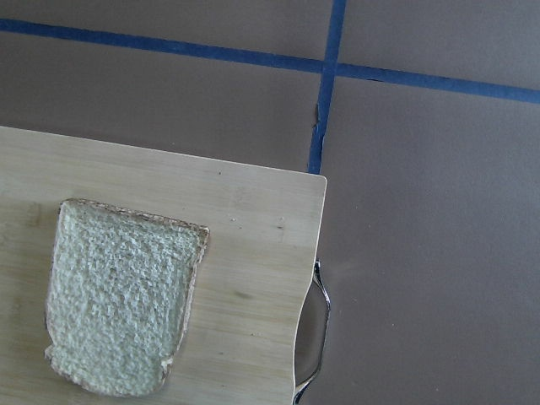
**Question:** what's the real distance point (403, 139) to point (395, 51)
1) 0.070 m
2) 0.111 m
3) 0.176 m
4) 0.279 m
**Answer:** 1

**Question:** Find the distance between point (527, 38) and point (498, 103).
1) 0.029 m
2) 0.056 m
**Answer:** 2

**Question:** At what distance from the camera does point (498, 103) appear?
1) 0.088 m
2) 0.134 m
3) 0.203 m
4) 0.308 m
**Answer:** 4

